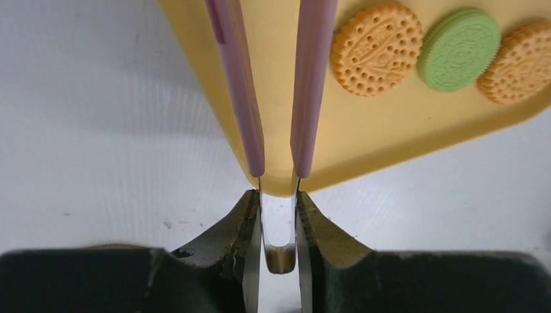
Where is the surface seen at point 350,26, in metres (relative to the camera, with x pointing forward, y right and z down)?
(0.145, 0.037, -0.064)

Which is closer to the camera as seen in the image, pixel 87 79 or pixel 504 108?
pixel 87 79

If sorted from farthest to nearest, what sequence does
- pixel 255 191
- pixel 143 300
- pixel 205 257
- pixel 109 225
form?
pixel 109 225
pixel 255 191
pixel 205 257
pixel 143 300

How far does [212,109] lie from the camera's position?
0.16 metres

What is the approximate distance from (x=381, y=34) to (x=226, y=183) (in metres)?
0.14

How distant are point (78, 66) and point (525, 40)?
9.34 inches

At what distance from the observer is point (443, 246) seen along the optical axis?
0.32m

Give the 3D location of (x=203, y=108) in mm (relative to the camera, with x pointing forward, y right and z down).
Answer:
(171, -41, -28)

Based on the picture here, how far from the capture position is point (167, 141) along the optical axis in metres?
0.18

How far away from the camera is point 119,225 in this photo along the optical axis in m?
0.22

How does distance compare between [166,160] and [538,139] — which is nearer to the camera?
[166,160]

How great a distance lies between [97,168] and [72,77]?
0.198 feet

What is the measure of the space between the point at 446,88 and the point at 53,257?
0.20 meters

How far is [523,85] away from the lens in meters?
0.17

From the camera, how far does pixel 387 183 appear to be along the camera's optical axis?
0.775 feet

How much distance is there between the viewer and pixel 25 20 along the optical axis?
134 mm

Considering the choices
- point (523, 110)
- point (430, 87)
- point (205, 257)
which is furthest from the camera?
point (523, 110)

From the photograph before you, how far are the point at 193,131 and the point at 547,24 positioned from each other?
0.21m

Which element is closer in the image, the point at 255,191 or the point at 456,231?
the point at 255,191

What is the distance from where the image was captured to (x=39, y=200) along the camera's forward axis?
19.7cm

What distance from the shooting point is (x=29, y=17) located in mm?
134

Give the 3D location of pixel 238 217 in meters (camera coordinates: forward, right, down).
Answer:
(0.104, -0.013, 0.022)

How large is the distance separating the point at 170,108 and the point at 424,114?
0.16m
